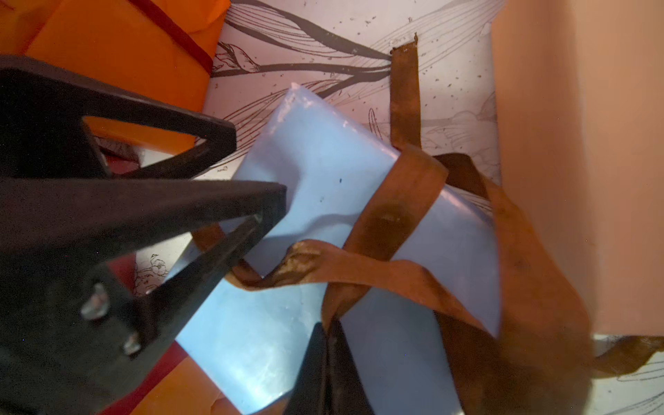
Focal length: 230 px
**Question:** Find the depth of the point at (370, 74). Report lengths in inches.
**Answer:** 6.9

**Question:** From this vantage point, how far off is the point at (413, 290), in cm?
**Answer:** 8.2

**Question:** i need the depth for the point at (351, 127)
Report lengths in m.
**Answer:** 0.098

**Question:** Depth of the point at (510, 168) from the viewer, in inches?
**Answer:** 5.7

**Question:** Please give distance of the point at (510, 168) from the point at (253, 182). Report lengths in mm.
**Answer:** 153

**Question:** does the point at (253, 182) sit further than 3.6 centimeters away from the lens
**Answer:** yes

